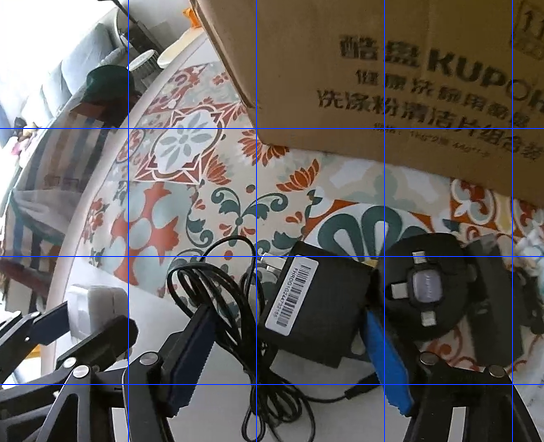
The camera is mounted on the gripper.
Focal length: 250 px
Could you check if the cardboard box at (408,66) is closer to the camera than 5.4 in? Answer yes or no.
yes
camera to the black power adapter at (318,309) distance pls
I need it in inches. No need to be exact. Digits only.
4
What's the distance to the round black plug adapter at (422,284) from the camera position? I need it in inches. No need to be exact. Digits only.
4
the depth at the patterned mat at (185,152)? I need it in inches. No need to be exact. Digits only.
9
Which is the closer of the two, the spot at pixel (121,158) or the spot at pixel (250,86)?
spot at pixel (250,86)
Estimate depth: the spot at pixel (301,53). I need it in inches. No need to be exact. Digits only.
4
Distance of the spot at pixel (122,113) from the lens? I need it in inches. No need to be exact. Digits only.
14
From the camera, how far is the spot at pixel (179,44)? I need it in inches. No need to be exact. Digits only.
41
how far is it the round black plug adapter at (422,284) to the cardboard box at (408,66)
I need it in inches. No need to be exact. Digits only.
4
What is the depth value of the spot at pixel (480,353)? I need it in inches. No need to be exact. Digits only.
4
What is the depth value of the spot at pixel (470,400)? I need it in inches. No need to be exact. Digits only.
2
